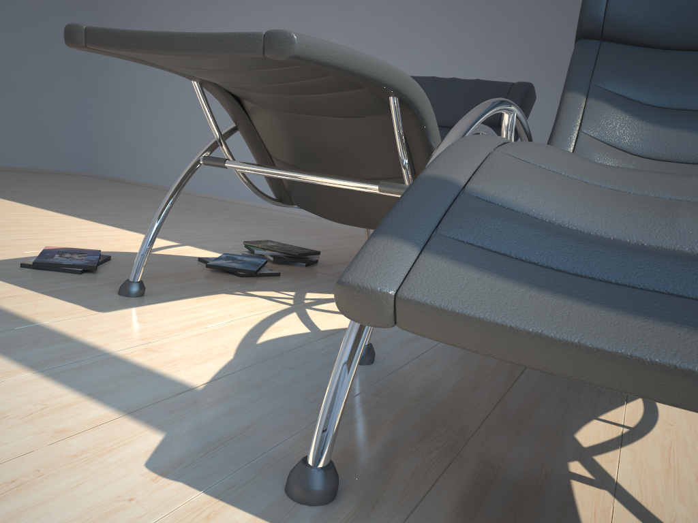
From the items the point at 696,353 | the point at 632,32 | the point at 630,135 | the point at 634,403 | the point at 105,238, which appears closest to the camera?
the point at 696,353

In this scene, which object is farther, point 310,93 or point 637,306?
point 310,93

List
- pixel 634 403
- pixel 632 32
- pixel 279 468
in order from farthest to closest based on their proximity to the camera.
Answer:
pixel 632 32, pixel 634 403, pixel 279 468

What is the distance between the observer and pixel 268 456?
3.08ft

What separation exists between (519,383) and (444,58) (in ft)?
12.0

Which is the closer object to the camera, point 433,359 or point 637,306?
point 637,306

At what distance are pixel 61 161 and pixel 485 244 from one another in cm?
637

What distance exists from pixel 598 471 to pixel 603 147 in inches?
39.2

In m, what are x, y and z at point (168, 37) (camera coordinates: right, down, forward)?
(-0.37, -0.45, 1.23)

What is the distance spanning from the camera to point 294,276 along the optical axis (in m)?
2.45

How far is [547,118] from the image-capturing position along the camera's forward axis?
4.33m

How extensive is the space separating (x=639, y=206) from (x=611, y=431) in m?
0.65

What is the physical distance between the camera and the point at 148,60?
1365 mm

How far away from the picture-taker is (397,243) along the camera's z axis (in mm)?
665

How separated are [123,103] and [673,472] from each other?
6.14 metres

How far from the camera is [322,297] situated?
213cm

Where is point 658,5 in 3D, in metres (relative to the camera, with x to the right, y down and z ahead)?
(0.97, -0.80, 1.89)

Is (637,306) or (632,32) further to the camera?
(632,32)

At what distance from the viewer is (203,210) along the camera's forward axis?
4.58 m

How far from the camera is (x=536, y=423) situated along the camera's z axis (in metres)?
1.23

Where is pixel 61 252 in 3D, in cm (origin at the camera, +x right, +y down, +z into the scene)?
(-101, -3, 213)

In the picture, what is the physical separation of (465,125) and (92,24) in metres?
6.18

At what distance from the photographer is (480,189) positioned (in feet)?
2.63
